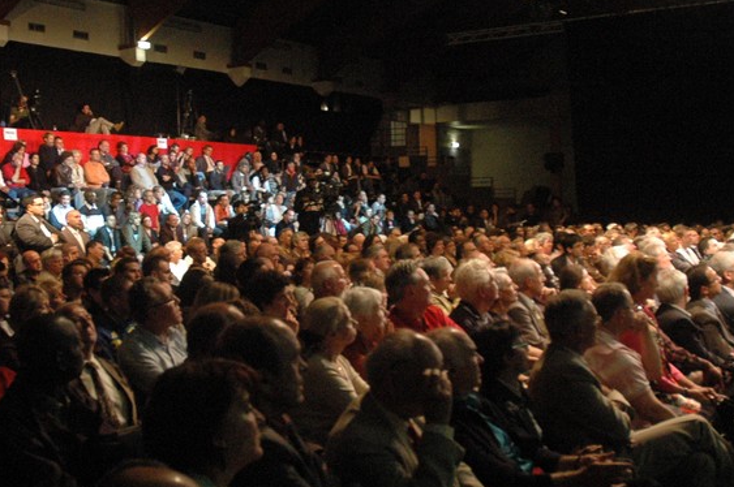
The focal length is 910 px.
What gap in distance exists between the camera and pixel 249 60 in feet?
60.8

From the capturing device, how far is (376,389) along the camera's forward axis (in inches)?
92.6

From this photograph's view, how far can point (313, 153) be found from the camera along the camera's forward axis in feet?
62.9

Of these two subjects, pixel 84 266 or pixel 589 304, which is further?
pixel 84 266

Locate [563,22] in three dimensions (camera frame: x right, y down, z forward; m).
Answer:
(4.09, -4.63, 19.63)

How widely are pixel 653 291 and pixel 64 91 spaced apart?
508 inches

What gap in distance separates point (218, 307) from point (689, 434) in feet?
6.02

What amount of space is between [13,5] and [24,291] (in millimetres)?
11811

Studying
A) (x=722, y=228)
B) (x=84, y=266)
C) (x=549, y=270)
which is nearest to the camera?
(x=84, y=266)

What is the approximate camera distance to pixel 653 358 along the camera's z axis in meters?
4.18

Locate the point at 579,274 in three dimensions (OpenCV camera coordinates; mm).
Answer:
(1197, 175, 5308)

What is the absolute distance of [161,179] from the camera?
13352 millimetres

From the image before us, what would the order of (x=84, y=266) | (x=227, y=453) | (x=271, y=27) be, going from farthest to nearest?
1. (x=271, y=27)
2. (x=84, y=266)
3. (x=227, y=453)

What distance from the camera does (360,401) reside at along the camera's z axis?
2445 mm

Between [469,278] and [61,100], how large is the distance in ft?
41.8

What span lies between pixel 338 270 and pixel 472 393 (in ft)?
4.60

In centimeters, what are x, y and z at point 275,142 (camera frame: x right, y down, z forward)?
(-179, -197, 1768)

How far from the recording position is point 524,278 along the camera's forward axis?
545 centimetres

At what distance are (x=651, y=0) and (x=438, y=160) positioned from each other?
6.47 metres

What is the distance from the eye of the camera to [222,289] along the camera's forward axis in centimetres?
349

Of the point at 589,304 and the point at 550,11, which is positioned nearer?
the point at 589,304

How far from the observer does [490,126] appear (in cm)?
2409

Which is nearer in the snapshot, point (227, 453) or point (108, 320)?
point (227, 453)
